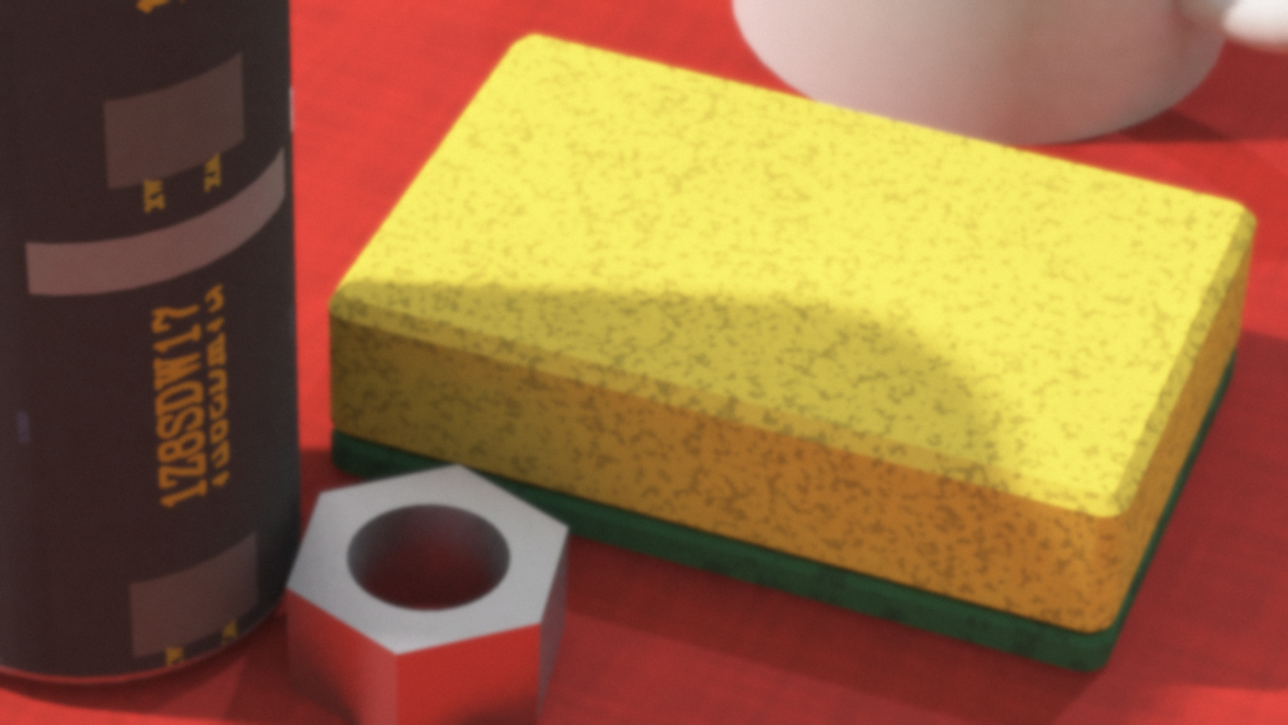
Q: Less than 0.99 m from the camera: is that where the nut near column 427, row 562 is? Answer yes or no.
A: Yes
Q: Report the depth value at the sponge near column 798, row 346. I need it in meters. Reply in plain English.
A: Looks like 0.559 m.
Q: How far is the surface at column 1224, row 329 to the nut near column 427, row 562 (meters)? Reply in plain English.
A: About 0.113 m.
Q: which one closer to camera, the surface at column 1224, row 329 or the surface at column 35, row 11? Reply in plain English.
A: That's the surface at column 35, row 11.
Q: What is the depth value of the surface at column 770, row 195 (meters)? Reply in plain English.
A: The camera is 0.585 m from the surface at column 770, row 195.
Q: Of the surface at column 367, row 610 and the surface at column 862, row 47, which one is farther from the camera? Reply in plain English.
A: Probably the surface at column 862, row 47.
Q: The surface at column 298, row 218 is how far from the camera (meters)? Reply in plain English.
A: Depth: 0.626 m.
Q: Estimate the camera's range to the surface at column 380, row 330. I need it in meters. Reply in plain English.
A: Its depth is about 0.563 m.
